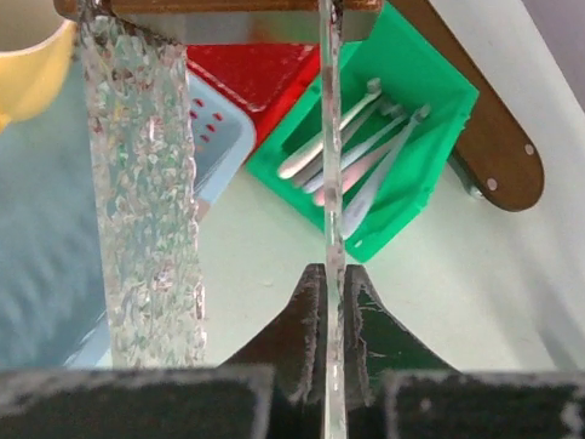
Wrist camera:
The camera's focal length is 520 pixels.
### So which is further, point column 361, row 340 or point column 359, row 131?
Point column 359, row 131

### Depth reading at point column 492, row 126?
0.520 meters

### Which sits further from the lens, point column 9, row 36 or point column 386, row 231?
Point column 386, row 231

### Which is the more faraway one, point column 274, row 218 or point column 120, row 240?
Point column 274, row 218

### How far is point column 120, row 240 from point column 361, row 340?
0.064 meters

